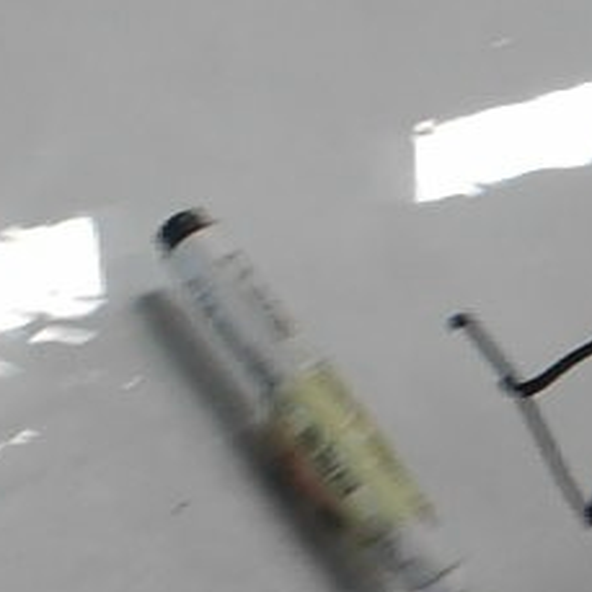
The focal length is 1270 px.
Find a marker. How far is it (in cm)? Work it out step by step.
Pixel: (339, 461)
Edge pixels: (288, 480), (372, 418)
Apparent size = sqrt((372 - 288)^2 + (480 - 418)^2) = 104 px
Real size ≈ 2.4 cm
Distance = focal length * real size / apparent size = 1270 * 2.4 / 104 = 29.3 cm
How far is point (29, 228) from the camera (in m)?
0.310
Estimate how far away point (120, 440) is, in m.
0.294
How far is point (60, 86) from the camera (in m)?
0.334
